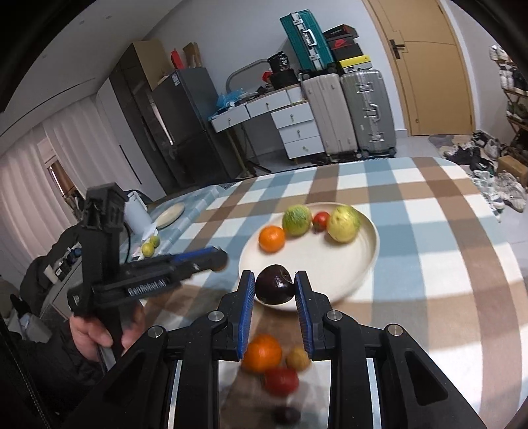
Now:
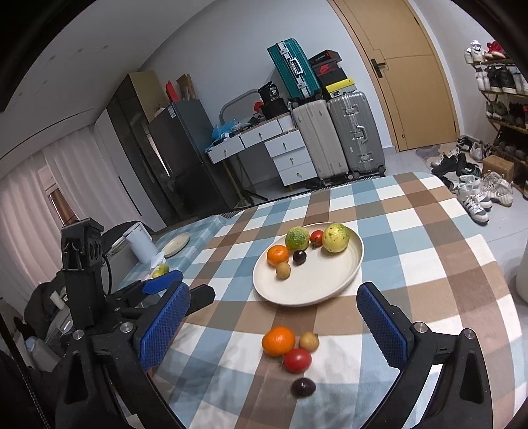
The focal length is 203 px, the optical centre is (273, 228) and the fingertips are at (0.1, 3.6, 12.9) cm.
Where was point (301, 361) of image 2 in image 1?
[286, 382]
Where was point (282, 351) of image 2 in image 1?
[265, 368]
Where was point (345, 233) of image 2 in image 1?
[356, 218]
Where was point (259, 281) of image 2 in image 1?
[246, 268]
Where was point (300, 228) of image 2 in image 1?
[301, 207]
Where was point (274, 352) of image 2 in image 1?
[254, 368]
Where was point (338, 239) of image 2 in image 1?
[347, 225]
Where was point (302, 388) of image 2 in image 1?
[284, 417]
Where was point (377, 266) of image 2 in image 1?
[393, 265]
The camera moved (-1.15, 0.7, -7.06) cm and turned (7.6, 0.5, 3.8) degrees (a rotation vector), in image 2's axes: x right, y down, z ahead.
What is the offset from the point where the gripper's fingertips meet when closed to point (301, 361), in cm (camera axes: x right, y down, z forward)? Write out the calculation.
Match in image 1: (286, 382)
Lens distortion: too large to triangulate
Estimated depth ≈ 19.0 cm
Right of the camera ≈ 3.1 cm
Down from the camera ≈ 14.8 cm
Offset = (right, down, depth) - fingertips = (3.1, 14.8, 19.0) - (0.1, 3.6, 12.9) = (3.0, 11.2, 6.1) cm
Between the fingers? no
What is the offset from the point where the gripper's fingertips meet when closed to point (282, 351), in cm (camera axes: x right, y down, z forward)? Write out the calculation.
Match in image 1: (265, 368)
Lens distortion: too large to triangulate
Estimated depth ≈ 20.8 cm
Right of the camera ≈ 1.1 cm
Down from the camera ≈ 14.5 cm
Offset = (right, down, depth) - fingertips = (1.1, 14.5, 20.8) - (0.1, 3.6, 12.9) = (1.0, 10.9, 7.9) cm
Between the fingers? no
